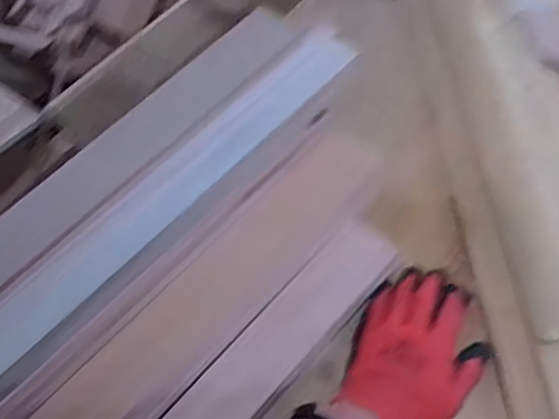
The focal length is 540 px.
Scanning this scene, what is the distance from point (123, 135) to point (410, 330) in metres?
0.321

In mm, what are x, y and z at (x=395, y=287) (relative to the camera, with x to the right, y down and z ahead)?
(118, 79, 553)

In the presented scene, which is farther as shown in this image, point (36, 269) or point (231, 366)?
point (231, 366)

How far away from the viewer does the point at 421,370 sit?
1.607 ft

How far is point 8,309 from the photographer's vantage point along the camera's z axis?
0.416 metres

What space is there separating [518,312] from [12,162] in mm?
836

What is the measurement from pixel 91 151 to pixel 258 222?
0.171 m

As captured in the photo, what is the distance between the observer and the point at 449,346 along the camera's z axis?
1.654ft

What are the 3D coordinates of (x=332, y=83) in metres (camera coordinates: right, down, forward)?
(0.050, -0.120, 0.512)

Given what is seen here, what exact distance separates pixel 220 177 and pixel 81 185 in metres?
0.124

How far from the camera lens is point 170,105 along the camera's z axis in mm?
485

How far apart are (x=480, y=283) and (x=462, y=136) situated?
6.53 inches

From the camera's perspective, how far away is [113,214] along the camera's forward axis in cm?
45.2

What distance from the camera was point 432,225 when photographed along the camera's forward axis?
0.597 meters

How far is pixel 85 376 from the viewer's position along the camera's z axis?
462mm

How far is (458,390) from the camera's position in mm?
489

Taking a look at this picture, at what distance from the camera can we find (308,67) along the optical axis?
502 mm

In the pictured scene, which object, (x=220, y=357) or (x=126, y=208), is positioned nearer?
(x=126, y=208)

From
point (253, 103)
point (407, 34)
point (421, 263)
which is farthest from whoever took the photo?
point (407, 34)

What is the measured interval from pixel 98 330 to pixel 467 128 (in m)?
0.438

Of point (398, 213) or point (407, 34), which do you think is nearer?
point (398, 213)

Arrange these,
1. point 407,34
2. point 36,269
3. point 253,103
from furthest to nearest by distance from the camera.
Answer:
point 407,34 → point 253,103 → point 36,269

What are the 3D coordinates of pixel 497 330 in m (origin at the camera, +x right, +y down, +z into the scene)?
(0.202, 0.112, 0.510)
